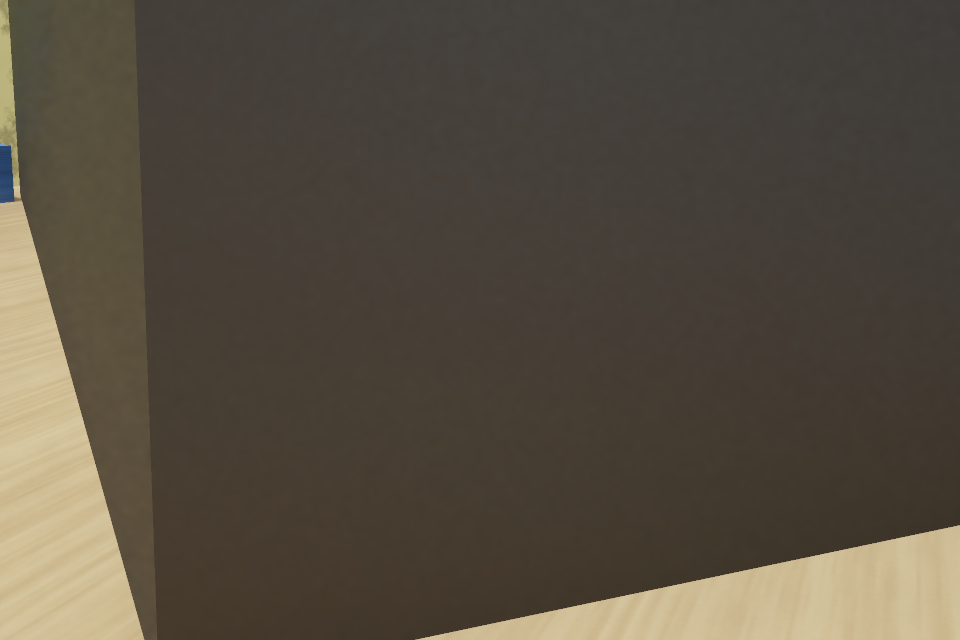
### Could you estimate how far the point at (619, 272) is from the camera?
Approximately 12.4 cm

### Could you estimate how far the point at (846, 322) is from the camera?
Approximately 14.2 cm

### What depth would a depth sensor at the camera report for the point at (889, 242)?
Approximately 14.2 cm

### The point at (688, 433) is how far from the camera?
Approximately 13.5 cm

